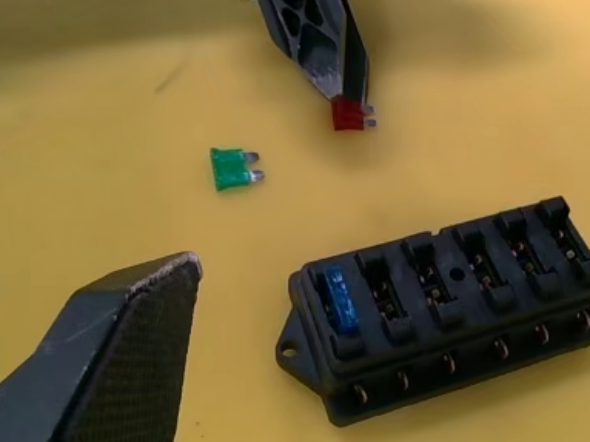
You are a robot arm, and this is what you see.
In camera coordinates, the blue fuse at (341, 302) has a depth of 18 centimeters.
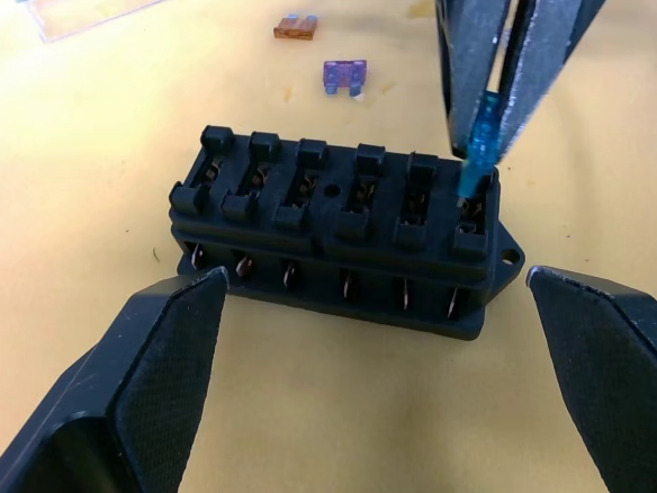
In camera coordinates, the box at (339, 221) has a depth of 12 centimeters.
